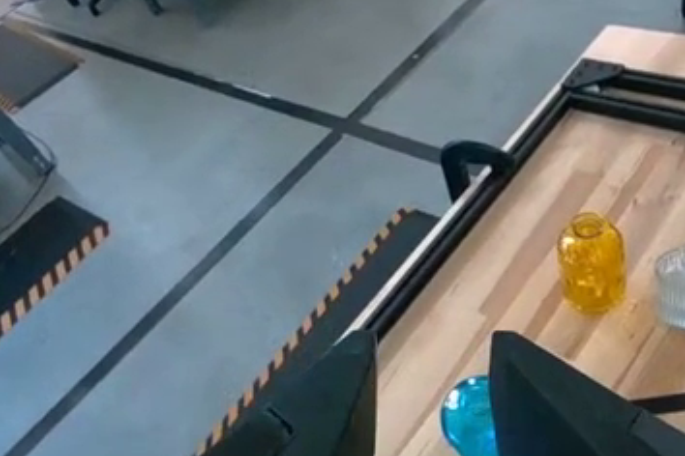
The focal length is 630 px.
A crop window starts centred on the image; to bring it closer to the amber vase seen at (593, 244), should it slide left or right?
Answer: right
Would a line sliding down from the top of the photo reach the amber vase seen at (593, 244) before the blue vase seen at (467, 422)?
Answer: yes
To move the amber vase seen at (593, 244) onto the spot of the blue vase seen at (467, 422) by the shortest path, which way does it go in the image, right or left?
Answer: left
